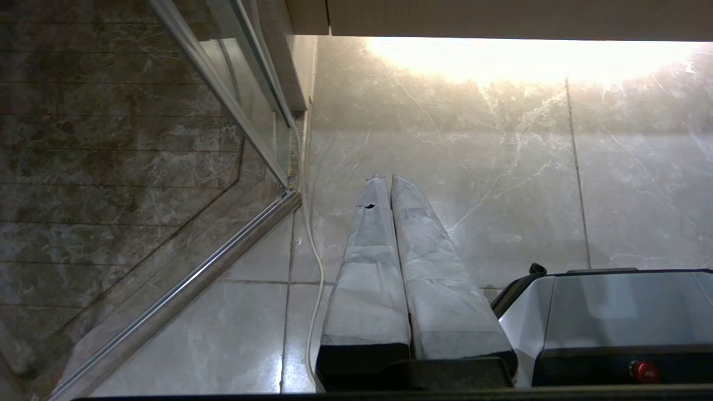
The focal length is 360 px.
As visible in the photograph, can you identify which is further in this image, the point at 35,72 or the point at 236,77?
the point at 35,72

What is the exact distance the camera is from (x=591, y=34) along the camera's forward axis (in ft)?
1.84

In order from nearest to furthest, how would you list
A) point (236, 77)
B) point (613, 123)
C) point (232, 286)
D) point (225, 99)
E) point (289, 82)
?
point (225, 99) → point (236, 77) → point (289, 82) → point (232, 286) → point (613, 123)

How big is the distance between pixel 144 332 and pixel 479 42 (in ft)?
2.95

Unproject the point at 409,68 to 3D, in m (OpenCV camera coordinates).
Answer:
(0.120, -0.303, 0.799)

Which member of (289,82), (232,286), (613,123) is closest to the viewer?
(289,82)

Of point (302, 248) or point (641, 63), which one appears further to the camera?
point (641, 63)

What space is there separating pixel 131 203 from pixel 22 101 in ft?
1.21

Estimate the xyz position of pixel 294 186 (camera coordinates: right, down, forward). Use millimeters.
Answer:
(-113, -38, 696)

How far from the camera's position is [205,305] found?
2.229 feet

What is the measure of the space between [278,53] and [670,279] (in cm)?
60.8

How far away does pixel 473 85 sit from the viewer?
31.06 inches

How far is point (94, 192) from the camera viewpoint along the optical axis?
72.5 cm

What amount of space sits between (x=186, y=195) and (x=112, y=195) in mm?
148

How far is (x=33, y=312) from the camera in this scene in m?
0.70

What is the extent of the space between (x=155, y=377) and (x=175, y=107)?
0.53 meters

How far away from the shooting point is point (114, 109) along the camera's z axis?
0.78 metres

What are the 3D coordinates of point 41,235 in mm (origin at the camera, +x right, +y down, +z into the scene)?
(-610, 56, 716)

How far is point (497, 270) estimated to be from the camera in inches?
27.24

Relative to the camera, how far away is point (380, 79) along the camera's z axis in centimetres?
79.4

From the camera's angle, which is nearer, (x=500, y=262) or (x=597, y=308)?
(x=597, y=308)

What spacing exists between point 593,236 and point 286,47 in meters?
0.66

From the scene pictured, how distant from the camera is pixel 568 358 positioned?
1.426 ft
